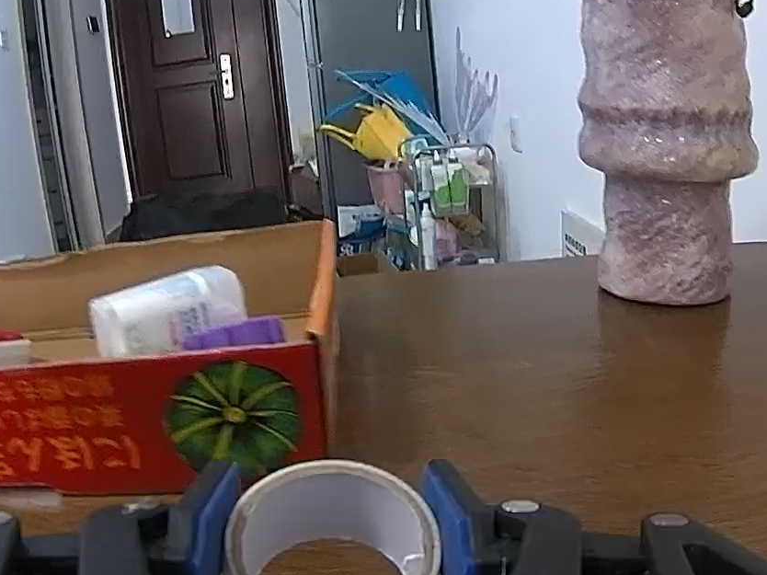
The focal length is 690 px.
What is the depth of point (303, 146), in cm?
453.7
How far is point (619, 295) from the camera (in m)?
0.481
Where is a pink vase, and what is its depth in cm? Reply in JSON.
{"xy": [663, 96], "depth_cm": 39.5}
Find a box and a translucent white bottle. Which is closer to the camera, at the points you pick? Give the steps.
Box: at (81, 423), depth ≈ 28.7 cm
Translucent white bottle: at (147, 319), depth ≈ 37.0 cm
Compare the depths: 28.7 < 37.0
Closer to the camera: box
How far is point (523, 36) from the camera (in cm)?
157.3
